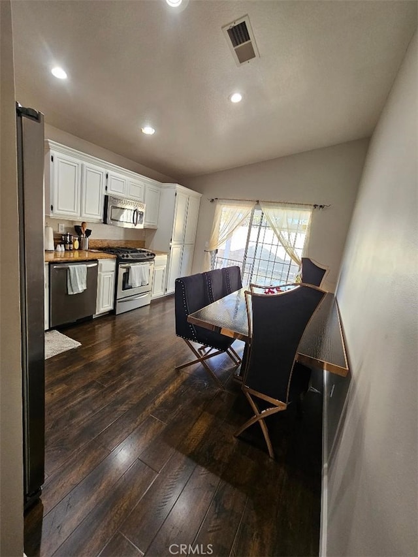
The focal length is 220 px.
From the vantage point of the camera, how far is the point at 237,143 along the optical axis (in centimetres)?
339

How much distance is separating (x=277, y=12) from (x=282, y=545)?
10.4 feet

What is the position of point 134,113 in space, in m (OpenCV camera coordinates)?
(-0.88, -1.93, 2.60)

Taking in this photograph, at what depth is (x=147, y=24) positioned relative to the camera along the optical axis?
1.62 meters

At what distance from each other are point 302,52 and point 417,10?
2.44ft

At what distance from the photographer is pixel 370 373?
0.97 metres

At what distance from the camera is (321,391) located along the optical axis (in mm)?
2391

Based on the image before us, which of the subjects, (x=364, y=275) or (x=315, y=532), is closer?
(x=315, y=532)

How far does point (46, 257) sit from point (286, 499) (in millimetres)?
3039

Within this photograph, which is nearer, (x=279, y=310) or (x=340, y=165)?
(x=279, y=310)

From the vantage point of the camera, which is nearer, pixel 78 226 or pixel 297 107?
pixel 297 107

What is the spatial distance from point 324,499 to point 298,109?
3464 millimetres

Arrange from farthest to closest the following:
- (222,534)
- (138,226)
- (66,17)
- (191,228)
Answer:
(191,228)
(138,226)
(66,17)
(222,534)

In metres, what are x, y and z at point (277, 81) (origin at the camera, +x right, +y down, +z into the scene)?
(0.66, -1.89, 2.13)

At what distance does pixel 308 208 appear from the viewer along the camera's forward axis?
3908 millimetres

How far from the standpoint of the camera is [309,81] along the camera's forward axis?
7.03 feet

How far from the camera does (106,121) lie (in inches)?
109

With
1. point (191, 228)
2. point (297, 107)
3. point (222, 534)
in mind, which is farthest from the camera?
point (191, 228)

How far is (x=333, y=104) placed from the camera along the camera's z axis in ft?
8.19

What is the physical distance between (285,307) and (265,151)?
11.1 ft

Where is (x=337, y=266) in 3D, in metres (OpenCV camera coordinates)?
(2.24, -0.20, 3.86)

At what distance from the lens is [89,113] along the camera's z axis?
2604 mm

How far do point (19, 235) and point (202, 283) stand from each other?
160 centimetres
